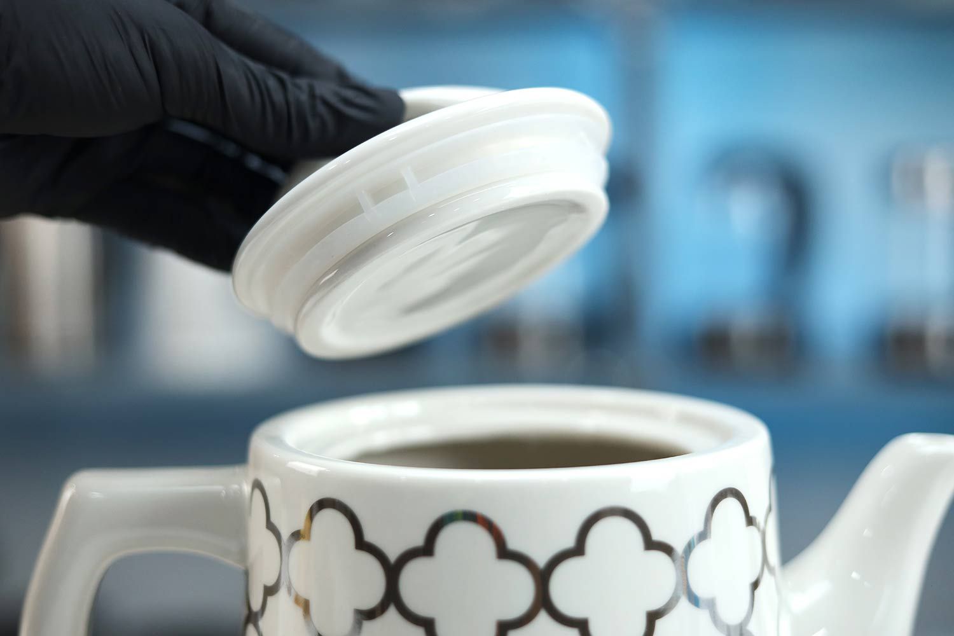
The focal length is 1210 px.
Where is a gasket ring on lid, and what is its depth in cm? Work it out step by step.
Position in the image: (430, 223)
Edges: (250, 309), (608, 135)
Size in pixels = sqrt((608 - 250)^2 + (309 - 135)^2) = 398 px
Real size: about 7.3 cm
Distance from the camera = focal length * real size / size in pixels = 1210 * 7.3 / 398 = 22.2 cm
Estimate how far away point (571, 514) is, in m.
0.214
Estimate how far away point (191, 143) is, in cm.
26.9
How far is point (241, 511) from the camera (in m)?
0.237
